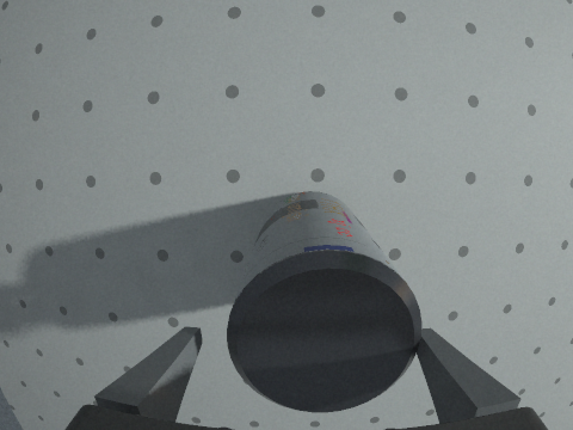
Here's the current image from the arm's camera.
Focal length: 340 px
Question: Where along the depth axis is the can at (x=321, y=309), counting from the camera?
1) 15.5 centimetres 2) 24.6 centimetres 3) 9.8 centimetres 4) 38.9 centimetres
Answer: 3

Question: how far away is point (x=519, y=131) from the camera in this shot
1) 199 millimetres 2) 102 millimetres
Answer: 1

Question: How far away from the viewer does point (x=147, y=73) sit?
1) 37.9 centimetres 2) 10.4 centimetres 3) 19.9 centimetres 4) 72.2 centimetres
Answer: 3

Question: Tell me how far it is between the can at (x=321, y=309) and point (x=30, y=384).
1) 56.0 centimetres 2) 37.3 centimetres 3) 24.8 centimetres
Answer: 2

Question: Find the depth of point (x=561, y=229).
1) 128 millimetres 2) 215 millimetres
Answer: 2

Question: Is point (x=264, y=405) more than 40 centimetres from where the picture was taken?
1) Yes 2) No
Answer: 2

